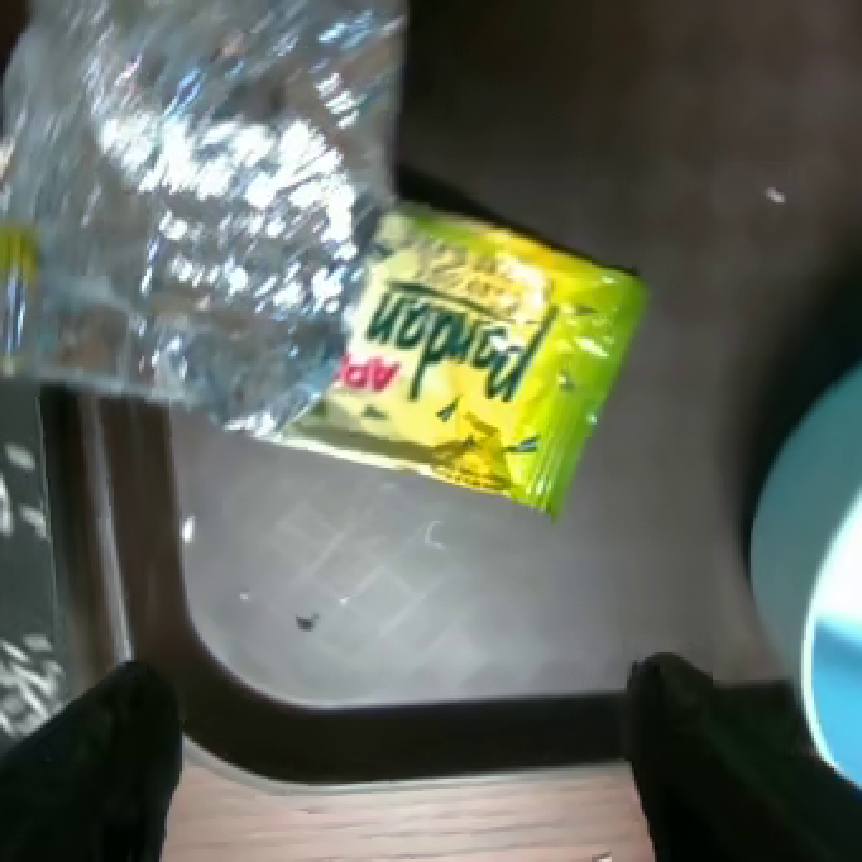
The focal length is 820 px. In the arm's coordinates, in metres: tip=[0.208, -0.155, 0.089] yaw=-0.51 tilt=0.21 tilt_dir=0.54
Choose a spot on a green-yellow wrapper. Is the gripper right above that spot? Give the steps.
Green-yellow wrapper: pixel (463, 367)
Where the gripper would land: (348, 462)
Error right in the picture: about 0.026 m
Error up in the picture: about 0.019 m
Picture right, in the arm's axes = (cos(yaw), sin(yaw)) = (cos(-0.51), sin(-0.51)) = (0.873, -0.488)
Picture up, in the arm's axes = (-sin(yaw), cos(yaw)) = (0.488, 0.873)
Move = error right * picture right + error up * picture up = 0.026 * (0.873, -0.488) + 0.019 * (0.488, 0.873) = (0.032, 0.004) m
Target = tip + move = (0.208, -0.155) + (0.032, 0.004) = (0.240, -0.151) m
Length of the move = sqrt(0.032^2 + 0.004^2) = 0.032 m
Lined up (within 0.02 m)? 0.032 >= 0.02, so no
